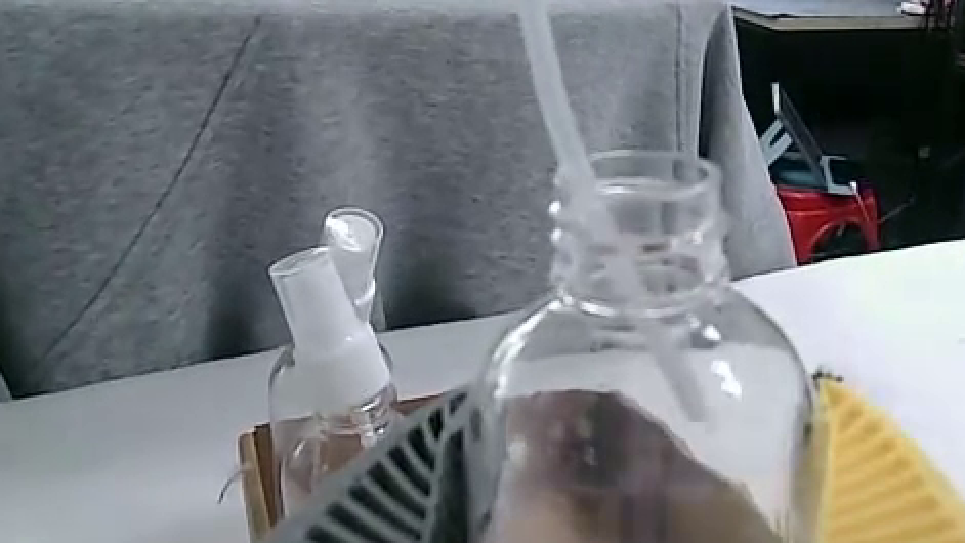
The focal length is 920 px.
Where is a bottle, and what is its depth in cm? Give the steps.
Location: (640, 527)
Edge pixels: (468, 426), (810, 426)
Size in the image = 810 − 468 = 342 px
Real size ≈ 4.0 cm
Depth = focal length × real size / size in the image = 920 × 4.0 / 342 = 10.8 cm
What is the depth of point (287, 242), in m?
0.465
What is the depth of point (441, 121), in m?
0.470
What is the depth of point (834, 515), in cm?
9.3
